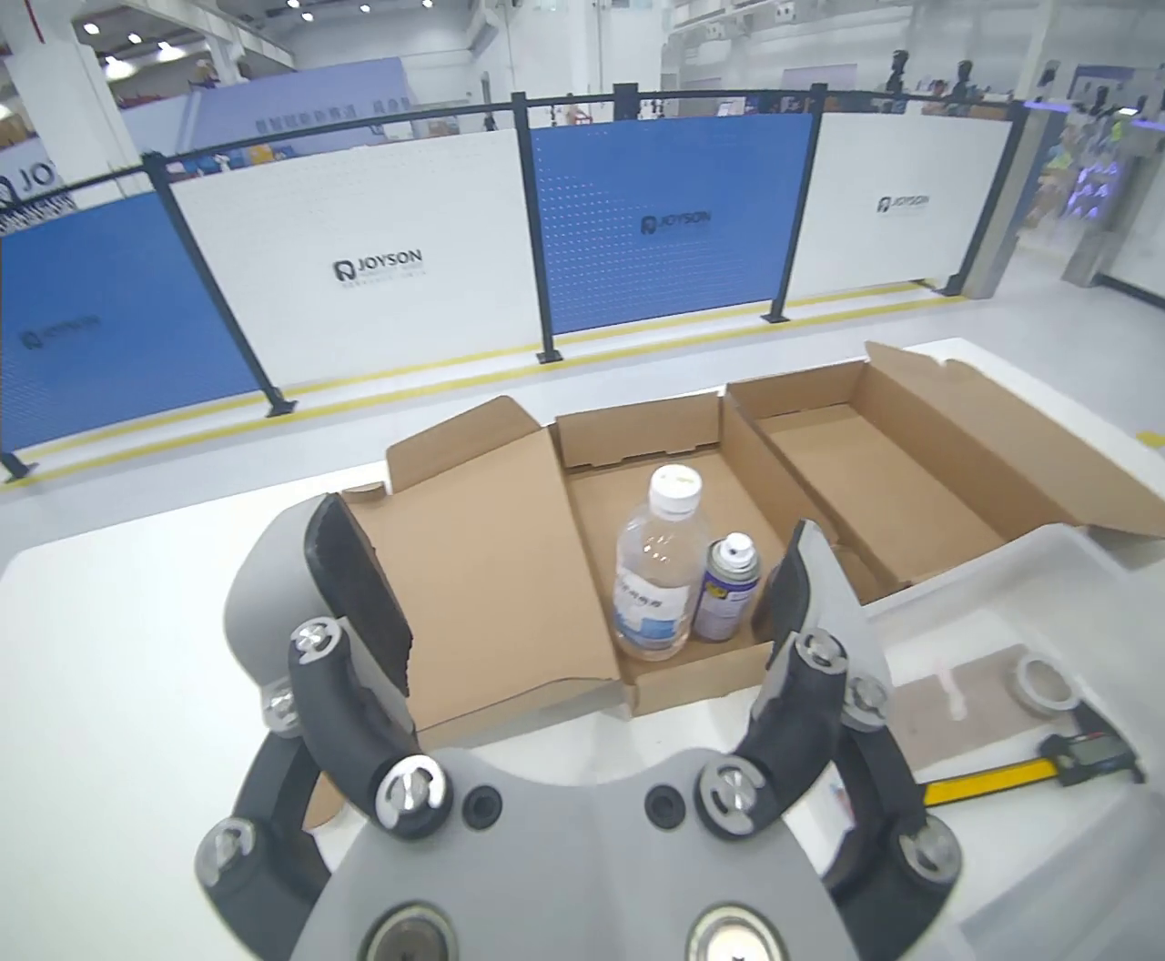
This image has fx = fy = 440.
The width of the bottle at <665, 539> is 58 mm.
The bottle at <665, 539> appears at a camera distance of 282 mm.
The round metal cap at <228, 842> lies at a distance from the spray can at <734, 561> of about 303 mm.
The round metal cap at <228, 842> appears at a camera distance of 63 mm.
